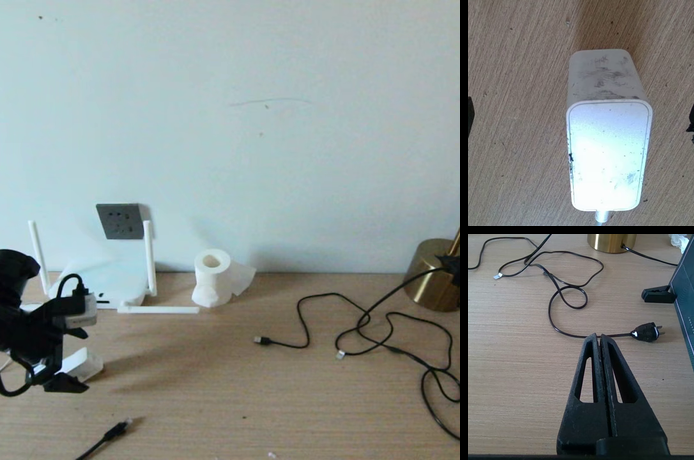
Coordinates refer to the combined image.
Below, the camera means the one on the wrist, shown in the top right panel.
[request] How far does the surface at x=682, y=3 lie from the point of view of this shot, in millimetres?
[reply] 136 mm
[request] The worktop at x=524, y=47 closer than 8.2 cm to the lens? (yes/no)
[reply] no
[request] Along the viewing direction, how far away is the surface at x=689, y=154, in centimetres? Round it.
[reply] 16 cm
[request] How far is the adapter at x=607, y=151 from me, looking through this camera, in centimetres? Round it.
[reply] 10 cm
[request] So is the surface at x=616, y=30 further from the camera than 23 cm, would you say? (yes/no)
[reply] no
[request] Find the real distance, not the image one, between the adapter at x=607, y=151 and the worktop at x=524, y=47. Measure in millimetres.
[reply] 74 mm
